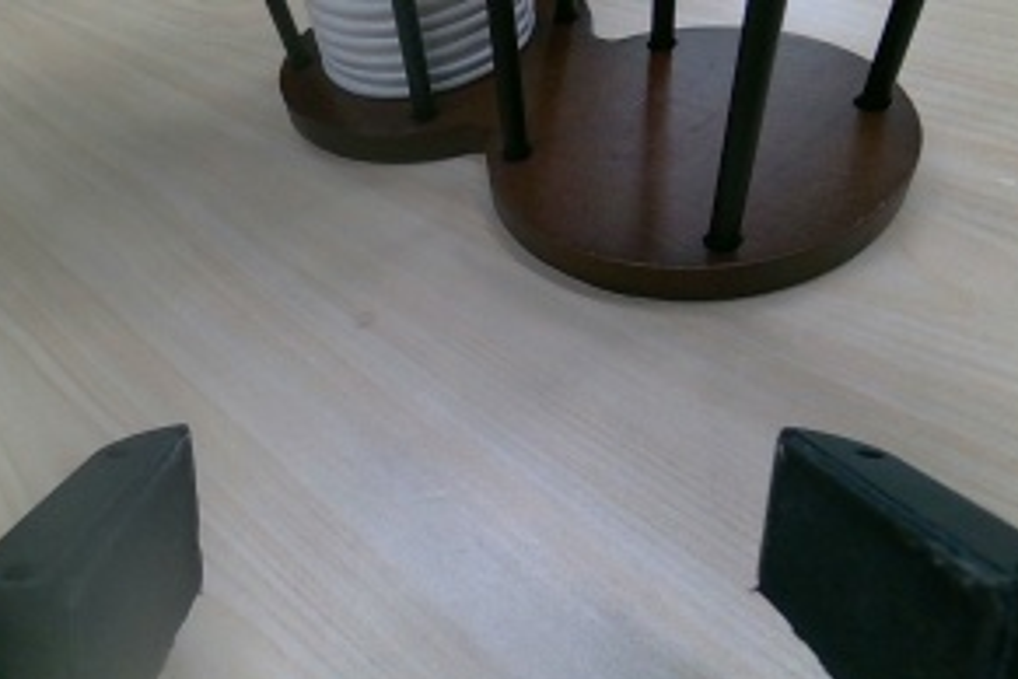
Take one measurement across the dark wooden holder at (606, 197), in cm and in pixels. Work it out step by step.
Actual span ~ 17.9 cm
Edges: (290, 105), (903, 190)
Span in pixels = sqrt((903 - 290)**2 + (190 - 105)**2) = 619 px
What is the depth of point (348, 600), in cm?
15.0
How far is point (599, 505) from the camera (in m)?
0.15
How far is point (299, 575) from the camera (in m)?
0.16
